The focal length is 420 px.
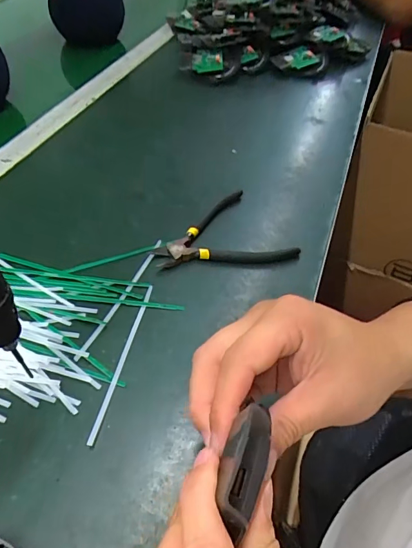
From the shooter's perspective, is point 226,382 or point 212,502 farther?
point 226,382

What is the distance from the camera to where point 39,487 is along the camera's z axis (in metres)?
0.28

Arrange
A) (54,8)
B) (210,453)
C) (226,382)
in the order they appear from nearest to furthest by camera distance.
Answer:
(210,453) → (226,382) → (54,8)

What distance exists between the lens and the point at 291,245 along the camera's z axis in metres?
0.44

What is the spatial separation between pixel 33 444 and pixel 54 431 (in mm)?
16

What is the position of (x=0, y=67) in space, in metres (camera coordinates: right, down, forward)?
(-0.304, -0.305, 0.636)

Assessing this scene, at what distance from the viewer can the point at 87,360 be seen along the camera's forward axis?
34.2 centimetres

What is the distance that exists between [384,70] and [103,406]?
0.92 metres

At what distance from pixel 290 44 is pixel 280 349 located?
2.445 feet

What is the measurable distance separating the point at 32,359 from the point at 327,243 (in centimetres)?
31.2

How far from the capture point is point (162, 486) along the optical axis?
0.28m

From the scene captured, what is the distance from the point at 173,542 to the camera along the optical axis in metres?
0.16

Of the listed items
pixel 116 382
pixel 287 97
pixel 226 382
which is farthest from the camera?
pixel 287 97

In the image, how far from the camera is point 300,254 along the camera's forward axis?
0.44 m

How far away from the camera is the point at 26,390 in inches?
12.63

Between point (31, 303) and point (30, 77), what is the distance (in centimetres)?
78.1

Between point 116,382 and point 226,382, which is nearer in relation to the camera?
point 226,382

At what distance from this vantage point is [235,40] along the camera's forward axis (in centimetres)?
74.4

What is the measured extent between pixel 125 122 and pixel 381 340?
0.52 meters

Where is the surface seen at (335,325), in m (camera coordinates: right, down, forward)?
(0.072, 0.029, 0.231)

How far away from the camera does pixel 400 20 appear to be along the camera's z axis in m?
0.92

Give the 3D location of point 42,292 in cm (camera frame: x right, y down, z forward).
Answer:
(-15.2, 1.7, 38.9)

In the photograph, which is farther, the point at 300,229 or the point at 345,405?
the point at 300,229
